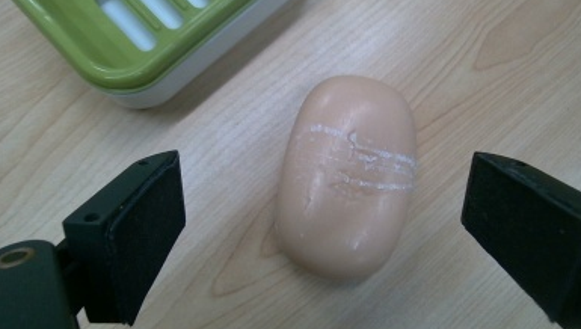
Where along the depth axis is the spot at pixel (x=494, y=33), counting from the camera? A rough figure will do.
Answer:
180 mm.
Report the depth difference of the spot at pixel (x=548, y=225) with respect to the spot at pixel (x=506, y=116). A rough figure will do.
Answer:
-101 mm.
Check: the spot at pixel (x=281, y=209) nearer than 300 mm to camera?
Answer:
Yes.
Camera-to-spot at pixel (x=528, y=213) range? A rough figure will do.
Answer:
76 mm.
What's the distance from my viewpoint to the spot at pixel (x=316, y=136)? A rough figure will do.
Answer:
141 mm.
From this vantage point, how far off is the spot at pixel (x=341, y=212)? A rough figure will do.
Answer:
135 mm.
